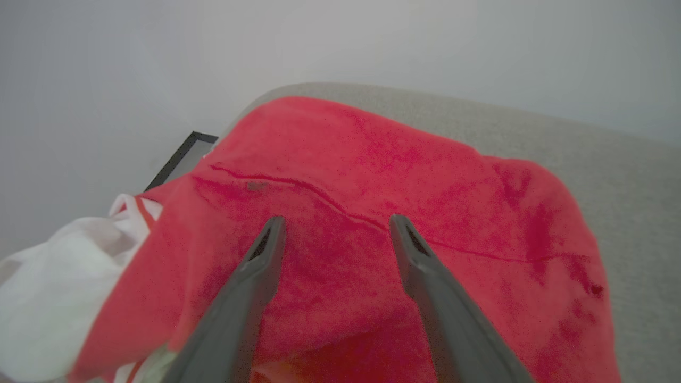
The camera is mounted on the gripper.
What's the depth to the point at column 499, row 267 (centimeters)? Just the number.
19.0
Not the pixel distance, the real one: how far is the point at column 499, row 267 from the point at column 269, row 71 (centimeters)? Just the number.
44.8
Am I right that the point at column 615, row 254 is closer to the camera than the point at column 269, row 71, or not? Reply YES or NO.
YES
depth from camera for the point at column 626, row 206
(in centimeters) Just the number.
22.6
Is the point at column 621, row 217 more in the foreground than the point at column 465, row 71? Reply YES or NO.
YES
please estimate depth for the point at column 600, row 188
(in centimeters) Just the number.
23.7
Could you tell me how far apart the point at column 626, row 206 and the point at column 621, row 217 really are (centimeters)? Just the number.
1.9
